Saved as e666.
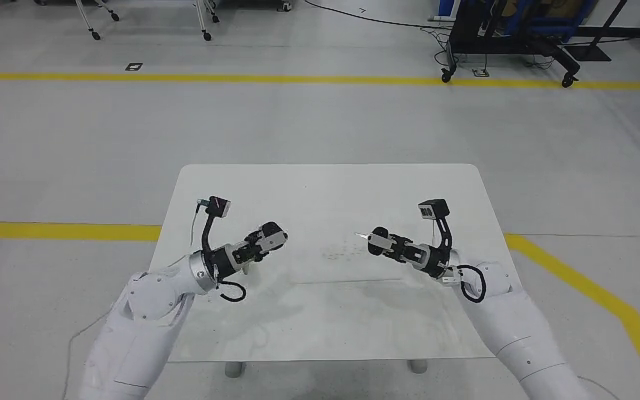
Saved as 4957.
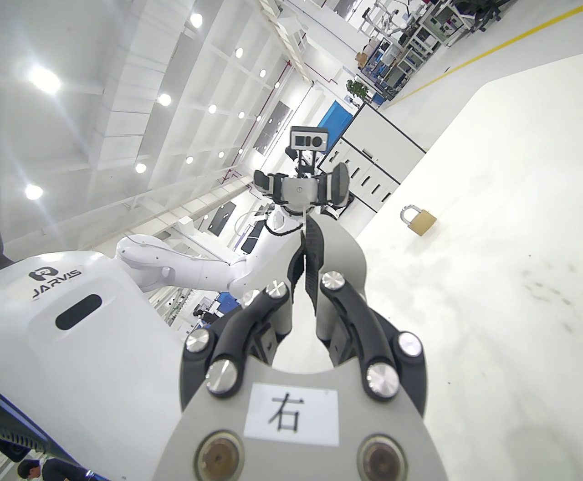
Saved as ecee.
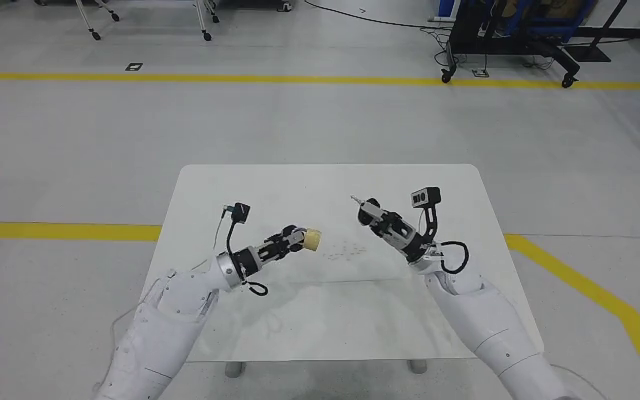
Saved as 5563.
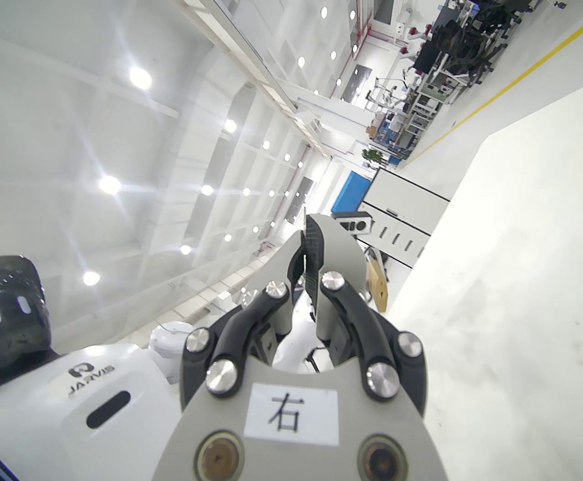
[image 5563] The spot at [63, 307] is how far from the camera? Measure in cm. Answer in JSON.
{"answer_cm": 270}
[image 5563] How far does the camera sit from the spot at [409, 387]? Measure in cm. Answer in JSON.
{"answer_cm": 6}
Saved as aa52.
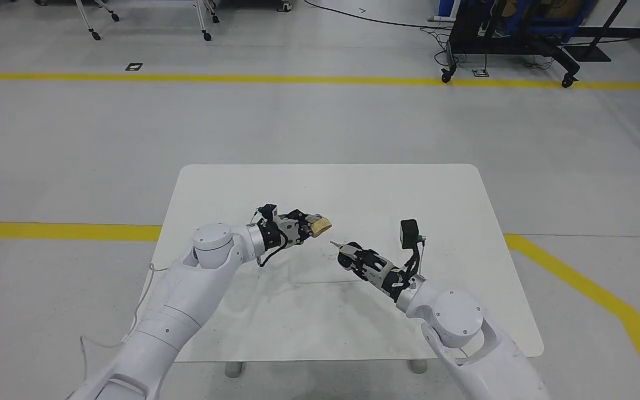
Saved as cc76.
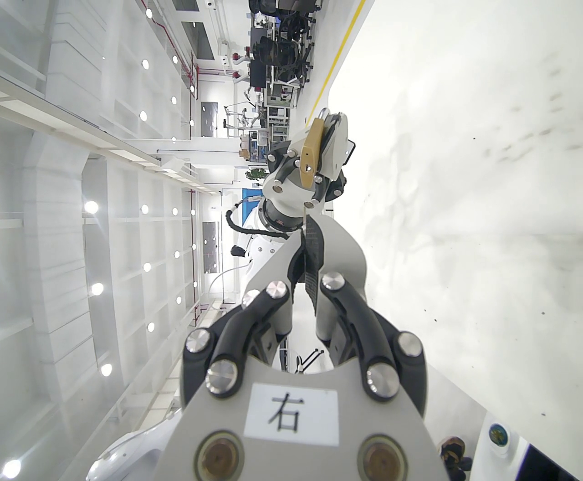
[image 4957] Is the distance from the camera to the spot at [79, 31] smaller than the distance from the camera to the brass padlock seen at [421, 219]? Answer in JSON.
{"answer": false}
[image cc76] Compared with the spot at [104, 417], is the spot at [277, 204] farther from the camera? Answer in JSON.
{"answer": false}
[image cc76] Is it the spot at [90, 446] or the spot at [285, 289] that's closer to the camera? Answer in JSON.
{"answer": "spot at [285, 289]"}
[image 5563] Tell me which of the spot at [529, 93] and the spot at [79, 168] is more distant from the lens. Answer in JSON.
{"answer": "spot at [79, 168]"}
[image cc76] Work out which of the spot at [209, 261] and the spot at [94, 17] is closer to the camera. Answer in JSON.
{"answer": "spot at [94, 17]"}
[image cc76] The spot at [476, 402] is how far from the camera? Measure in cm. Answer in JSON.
{"answer_cm": 21}
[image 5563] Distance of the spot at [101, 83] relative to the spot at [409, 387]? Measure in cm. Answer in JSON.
{"answer_cm": 339}
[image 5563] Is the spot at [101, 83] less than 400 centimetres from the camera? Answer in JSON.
{"answer": true}
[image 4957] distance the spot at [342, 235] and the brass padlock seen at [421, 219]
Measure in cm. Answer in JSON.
{"answer_cm": 37}
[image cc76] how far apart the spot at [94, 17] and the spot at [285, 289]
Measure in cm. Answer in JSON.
{"answer_cm": 484}
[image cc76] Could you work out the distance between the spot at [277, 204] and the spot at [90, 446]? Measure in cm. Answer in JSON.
{"answer_cm": 472}
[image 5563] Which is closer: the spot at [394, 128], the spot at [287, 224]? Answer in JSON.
{"answer": "spot at [394, 128]"}
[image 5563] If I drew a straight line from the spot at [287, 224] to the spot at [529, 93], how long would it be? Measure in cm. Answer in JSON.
{"answer_cm": 531}
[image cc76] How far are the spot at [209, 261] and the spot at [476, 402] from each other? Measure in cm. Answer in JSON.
{"answer_cm": 627}
